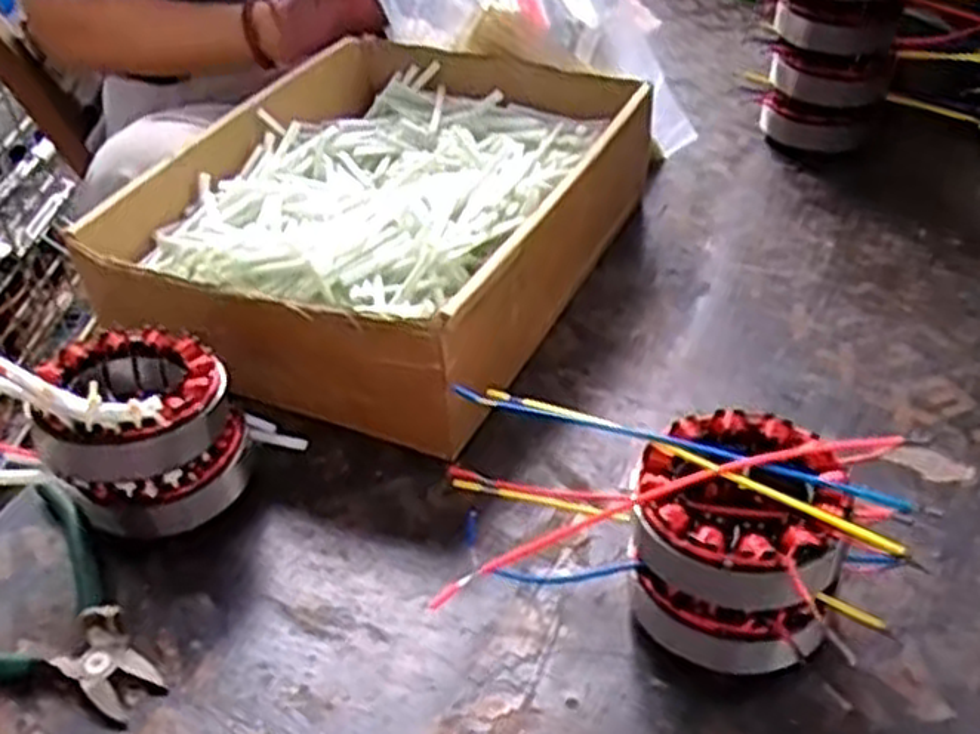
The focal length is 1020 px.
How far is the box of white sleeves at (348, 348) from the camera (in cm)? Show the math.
Opposite edges: (66, 230), (620, 230)
Real size ≈ 35.4 cm
Size in pixels = 620 - 66 = 554 px
Depth = focal length * real size / size in pixels = 1020 * 35.4 / 554 = 65.2 cm
